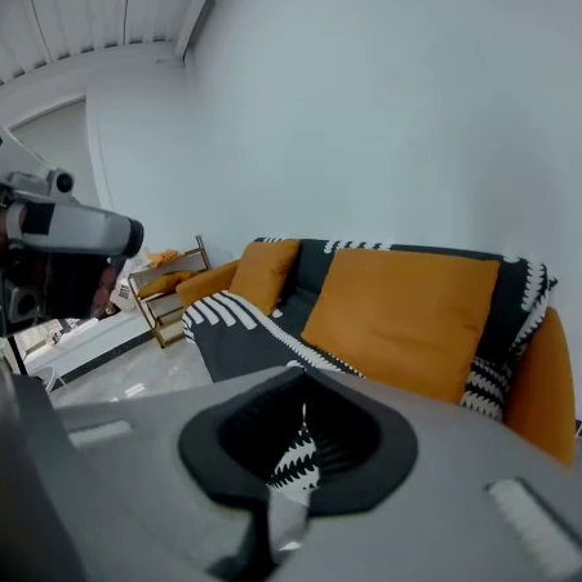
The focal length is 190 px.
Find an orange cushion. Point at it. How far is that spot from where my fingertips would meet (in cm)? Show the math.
Where the fingertips would meet: at (292, 363), depth ≈ 10.7 cm
Orange cushion: at (266, 263), depth ≈ 98.9 cm
Ahead = object depth - fingertip depth = 98.9 - 10.7 = 88.2 cm
Right of the fingertips ≈ -19.1 cm
Down from the fingertips ≈ -9.5 cm
Distance = √(ahead² + right² + down²) = √(88.2² + (-19.1)² + (-9.5)²) = 90.7 cm
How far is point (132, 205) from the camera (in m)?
1.34
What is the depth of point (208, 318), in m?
0.94
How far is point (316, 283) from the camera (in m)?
0.89
